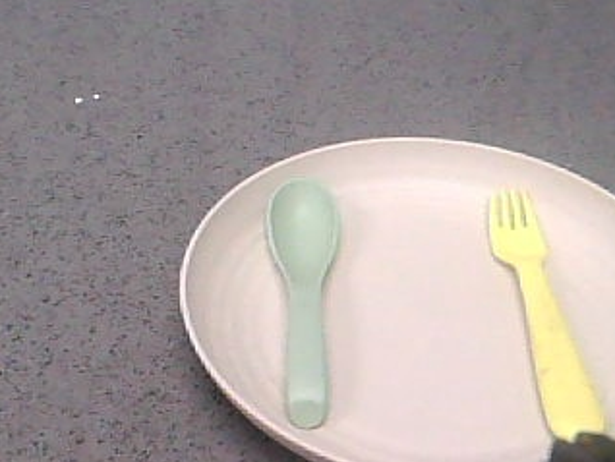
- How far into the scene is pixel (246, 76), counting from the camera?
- approx. 61.7 cm
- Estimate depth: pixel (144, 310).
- approx. 44.0 cm
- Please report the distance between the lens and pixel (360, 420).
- approx. 38.5 cm
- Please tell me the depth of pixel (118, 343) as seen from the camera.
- approx. 42.2 cm
